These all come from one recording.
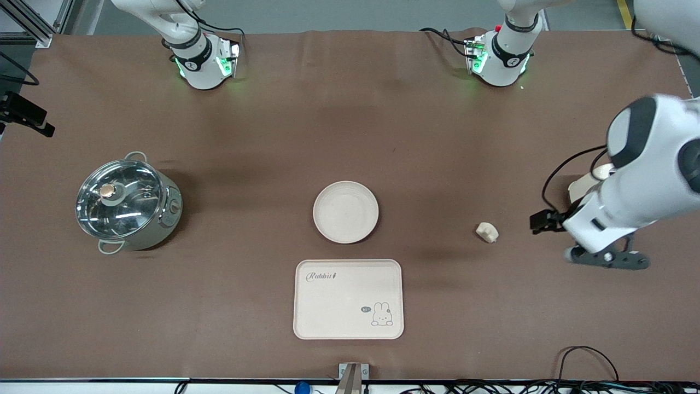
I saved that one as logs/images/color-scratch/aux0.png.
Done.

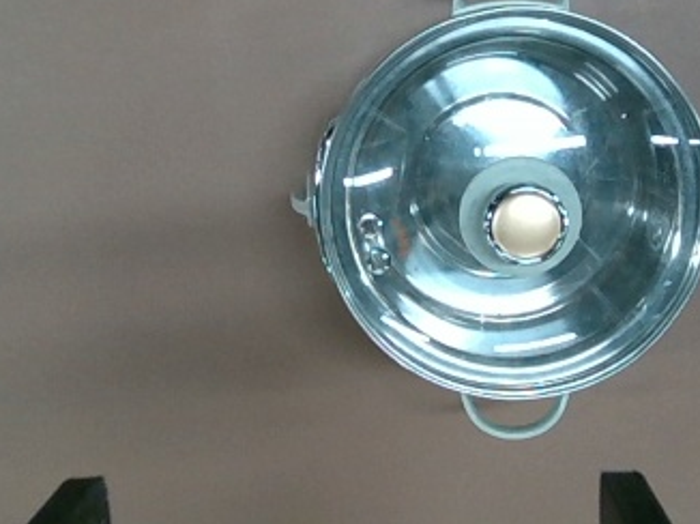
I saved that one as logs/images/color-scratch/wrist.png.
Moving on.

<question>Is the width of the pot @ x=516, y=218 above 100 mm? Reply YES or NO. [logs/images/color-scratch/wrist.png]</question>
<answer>YES</answer>
